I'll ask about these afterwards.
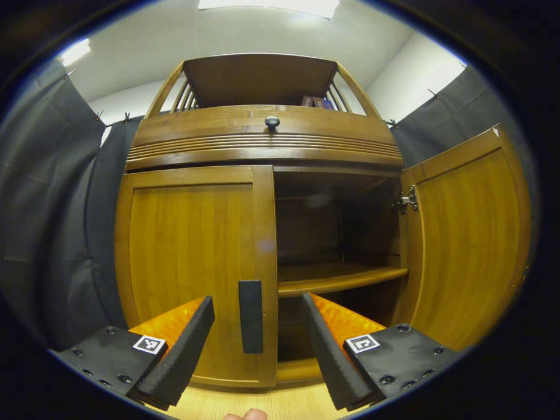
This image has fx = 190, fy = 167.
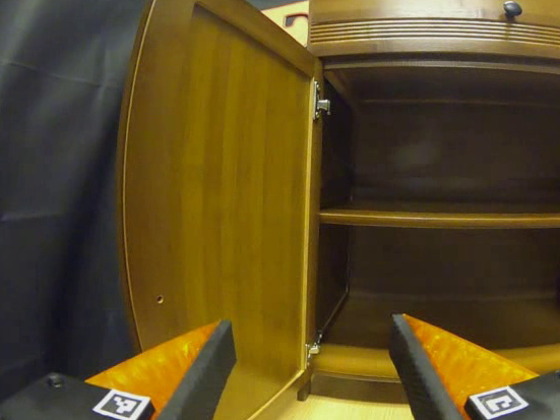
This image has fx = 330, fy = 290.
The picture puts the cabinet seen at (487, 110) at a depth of 578 millimetres.
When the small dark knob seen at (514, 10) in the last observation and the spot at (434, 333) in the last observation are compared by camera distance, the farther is the small dark knob seen at (514, 10) in the last observation.
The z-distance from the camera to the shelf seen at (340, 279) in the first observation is 309 millimetres.
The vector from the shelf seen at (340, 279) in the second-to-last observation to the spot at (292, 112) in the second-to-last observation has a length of 376 millimetres.
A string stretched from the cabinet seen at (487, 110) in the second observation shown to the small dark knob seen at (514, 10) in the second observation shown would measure 360 millimetres.
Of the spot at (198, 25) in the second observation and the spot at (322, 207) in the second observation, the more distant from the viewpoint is the spot at (322, 207) in the second observation.
